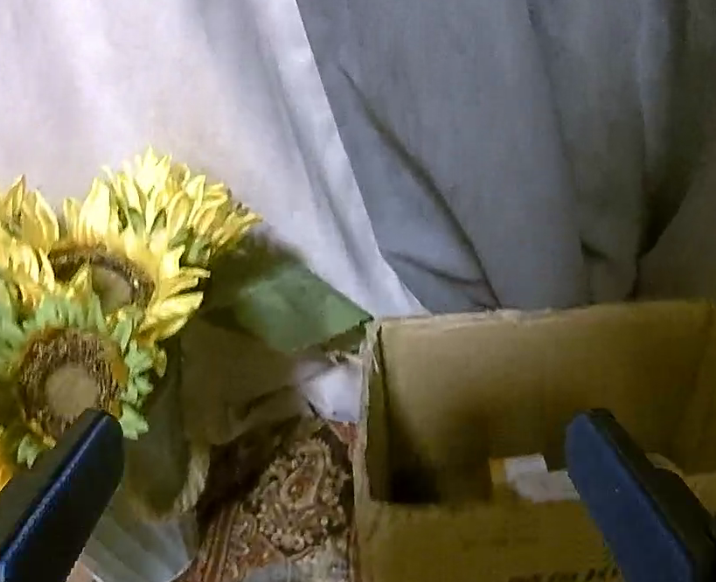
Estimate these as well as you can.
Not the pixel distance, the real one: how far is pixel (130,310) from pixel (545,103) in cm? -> 23.8
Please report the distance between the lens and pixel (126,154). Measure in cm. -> 33.5
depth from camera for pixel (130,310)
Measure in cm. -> 20.0
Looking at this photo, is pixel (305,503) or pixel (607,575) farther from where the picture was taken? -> pixel (305,503)
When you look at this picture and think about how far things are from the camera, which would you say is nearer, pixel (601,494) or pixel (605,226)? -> pixel (601,494)
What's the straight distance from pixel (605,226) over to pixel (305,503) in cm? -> 29.2
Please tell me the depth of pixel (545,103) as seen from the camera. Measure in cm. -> 27.7
